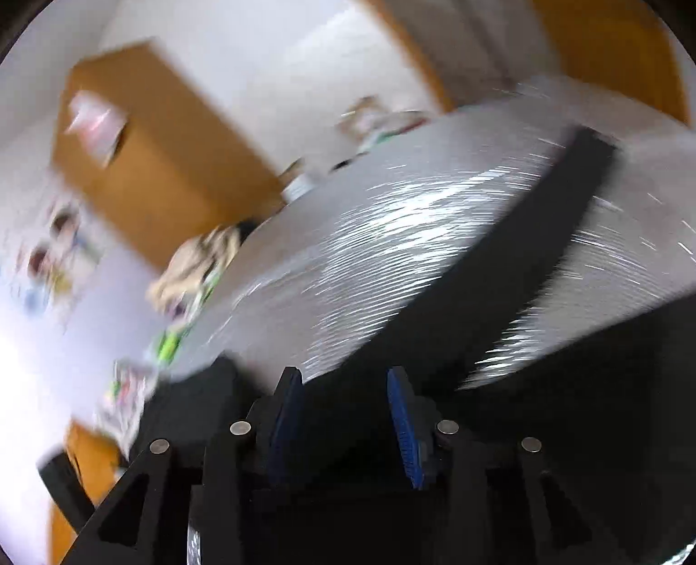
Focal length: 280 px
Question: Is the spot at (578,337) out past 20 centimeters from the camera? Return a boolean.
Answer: False

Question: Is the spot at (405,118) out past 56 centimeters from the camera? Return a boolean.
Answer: True

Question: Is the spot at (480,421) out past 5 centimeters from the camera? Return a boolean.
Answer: True

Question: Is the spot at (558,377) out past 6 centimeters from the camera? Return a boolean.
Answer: True

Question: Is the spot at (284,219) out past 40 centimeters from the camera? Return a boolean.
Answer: True

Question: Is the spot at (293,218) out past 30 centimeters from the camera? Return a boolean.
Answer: True

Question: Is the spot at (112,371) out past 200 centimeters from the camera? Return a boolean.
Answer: False

